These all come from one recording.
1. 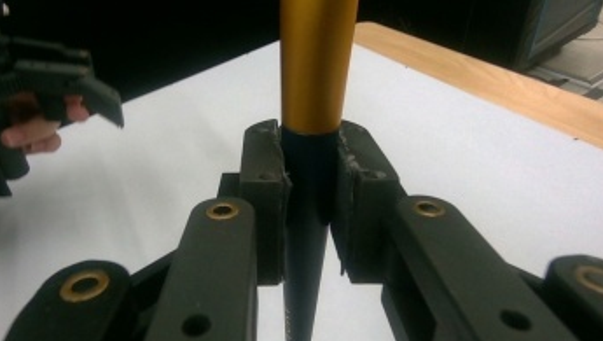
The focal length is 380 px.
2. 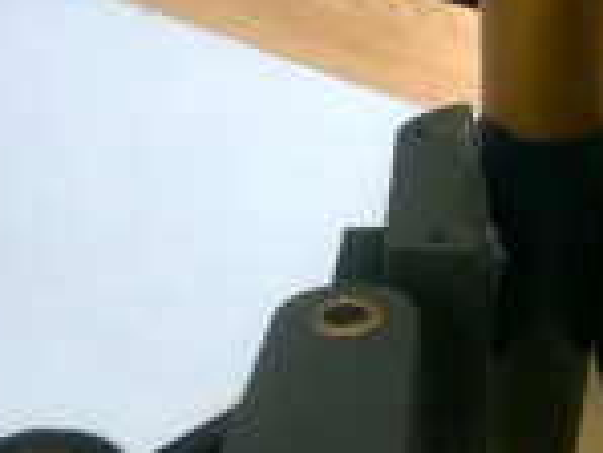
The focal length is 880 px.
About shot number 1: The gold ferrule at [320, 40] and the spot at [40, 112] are 29 cm apart.
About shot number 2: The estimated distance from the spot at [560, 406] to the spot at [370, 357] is 4 cm.
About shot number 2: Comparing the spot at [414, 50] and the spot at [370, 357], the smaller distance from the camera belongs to the spot at [370, 357].
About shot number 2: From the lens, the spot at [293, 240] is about 32 cm away.
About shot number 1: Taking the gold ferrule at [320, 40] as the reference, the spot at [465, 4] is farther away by 118 cm.
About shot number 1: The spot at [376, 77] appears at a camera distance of 47 cm.
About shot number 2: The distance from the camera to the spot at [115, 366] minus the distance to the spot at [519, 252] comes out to 20 cm.
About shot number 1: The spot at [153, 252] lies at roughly 31 cm from the camera.
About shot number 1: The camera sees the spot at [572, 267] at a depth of 6 cm.
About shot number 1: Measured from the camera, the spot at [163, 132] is 44 cm away.
